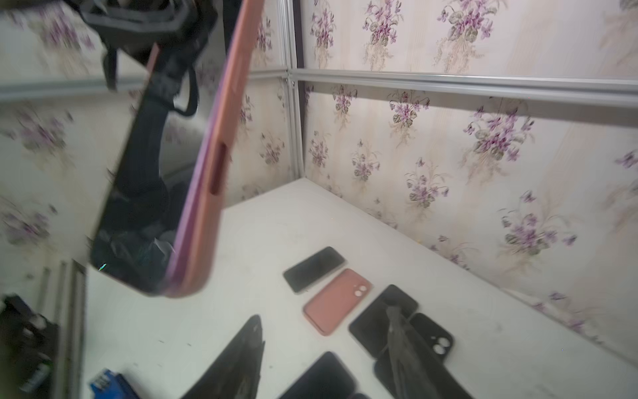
The z-distance from the camera to the surface at column 366, row 19 is 61.6 centimeters.
Straight-line distance, the surface at column 581, row 74 to the surface at column 503, row 181: 19.9 centimeters.
In this image, the depth of the surface at column 165, row 279 is roughly 8.8 centimeters.
In the comparison between the surface at column 503, row 181 and the surface at column 441, row 244, the closer to the camera is the surface at column 503, row 181.
The Euclidean distance from the surface at column 97, row 291 to the surface at column 441, row 244 measures 86.1 centimeters.
The surface at column 87, row 372 is at a depth of 38.5 centimeters.
The surface at column 97, row 291 has a depth from the camera of 52.1 centimeters.
